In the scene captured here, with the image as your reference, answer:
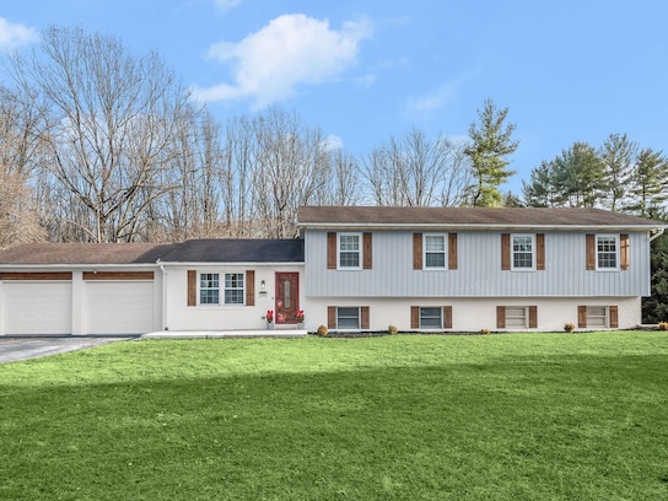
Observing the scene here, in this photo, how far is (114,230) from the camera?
93.3 ft

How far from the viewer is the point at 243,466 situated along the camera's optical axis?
402 cm

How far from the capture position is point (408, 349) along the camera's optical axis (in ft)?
37.4

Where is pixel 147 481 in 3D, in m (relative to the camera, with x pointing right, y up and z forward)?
(-1.53, -1.90, 3.70)

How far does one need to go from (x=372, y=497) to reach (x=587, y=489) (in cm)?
168

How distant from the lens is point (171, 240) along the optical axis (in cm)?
2993

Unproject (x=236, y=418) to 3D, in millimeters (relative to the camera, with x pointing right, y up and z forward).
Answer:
(-1178, -2022, 5469)

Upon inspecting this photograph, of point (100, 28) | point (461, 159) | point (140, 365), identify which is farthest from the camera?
point (461, 159)

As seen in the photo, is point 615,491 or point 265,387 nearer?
point 615,491

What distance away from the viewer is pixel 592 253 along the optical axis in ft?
57.4

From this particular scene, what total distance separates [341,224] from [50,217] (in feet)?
74.9

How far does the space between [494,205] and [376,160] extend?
29.5 ft

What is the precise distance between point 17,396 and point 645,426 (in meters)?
8.24

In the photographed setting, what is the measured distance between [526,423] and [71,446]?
4.86m

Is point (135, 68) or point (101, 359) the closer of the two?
point (101, 359)

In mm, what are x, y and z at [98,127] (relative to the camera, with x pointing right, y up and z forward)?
(-14343, 7515, 27827)

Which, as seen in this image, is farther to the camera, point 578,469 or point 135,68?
point 135,68

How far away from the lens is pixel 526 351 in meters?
10.8

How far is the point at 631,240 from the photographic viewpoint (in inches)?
697

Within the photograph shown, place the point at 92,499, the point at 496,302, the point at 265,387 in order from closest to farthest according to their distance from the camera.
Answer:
the point at 92,499, the point at 265,387, the point at 496,302

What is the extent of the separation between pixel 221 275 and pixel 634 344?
42.8ft

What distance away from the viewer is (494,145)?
106ft

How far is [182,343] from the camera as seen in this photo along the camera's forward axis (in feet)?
43.5
